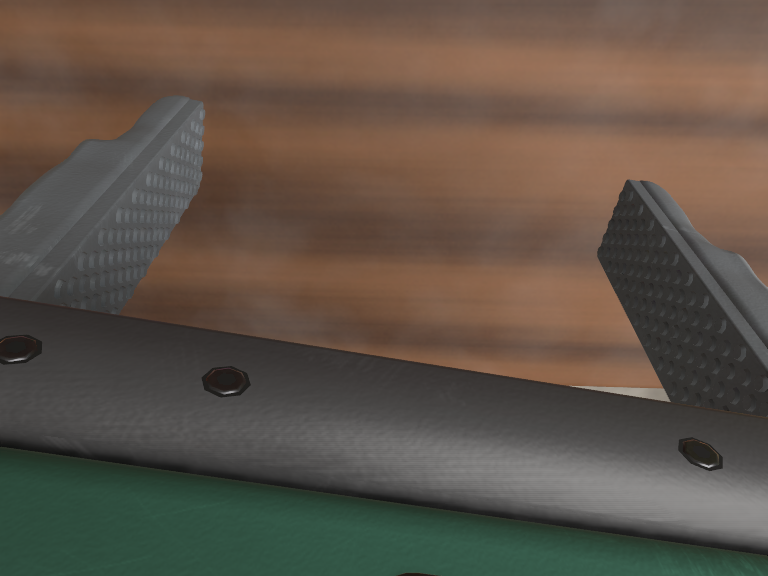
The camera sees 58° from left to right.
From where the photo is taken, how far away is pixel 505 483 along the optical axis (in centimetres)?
6.4

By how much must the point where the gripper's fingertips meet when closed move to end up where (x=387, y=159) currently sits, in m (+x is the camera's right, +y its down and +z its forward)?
(-0.006, -0.023, 0.088)

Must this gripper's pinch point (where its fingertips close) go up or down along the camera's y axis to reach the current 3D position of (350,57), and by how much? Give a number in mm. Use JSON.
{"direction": "up", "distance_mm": 56}

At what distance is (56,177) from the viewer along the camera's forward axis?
0.122 meters

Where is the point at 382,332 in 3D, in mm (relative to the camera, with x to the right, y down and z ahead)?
(-1, 21, 320)

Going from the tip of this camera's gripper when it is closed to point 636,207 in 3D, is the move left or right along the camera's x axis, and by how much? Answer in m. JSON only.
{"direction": "right", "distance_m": 0.055}

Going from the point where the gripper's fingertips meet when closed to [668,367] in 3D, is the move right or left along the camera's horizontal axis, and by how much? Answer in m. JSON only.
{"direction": "right", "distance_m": 0.052}

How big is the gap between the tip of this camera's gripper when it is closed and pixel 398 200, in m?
0.098

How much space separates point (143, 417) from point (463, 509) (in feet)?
0.100

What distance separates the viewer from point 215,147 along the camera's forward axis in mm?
271

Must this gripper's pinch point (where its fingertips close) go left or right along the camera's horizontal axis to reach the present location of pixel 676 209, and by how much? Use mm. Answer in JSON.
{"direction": "right", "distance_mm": 64}

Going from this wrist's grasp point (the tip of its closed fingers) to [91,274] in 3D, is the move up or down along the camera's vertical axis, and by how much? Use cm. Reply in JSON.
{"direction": "down", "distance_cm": 2.6}

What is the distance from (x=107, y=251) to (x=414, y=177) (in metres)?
0.173

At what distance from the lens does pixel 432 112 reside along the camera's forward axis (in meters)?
0.260

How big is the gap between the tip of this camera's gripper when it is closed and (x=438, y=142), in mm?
89

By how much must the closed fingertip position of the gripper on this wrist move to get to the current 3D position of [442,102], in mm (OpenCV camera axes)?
(15, -42, 75)

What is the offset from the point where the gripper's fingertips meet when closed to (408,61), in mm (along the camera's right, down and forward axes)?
(2, -54, 67)

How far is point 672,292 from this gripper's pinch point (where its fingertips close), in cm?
7.2

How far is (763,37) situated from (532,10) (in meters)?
0.082

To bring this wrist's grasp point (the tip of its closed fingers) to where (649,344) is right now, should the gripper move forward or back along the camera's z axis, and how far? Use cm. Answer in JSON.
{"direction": "back", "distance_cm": 3.0}
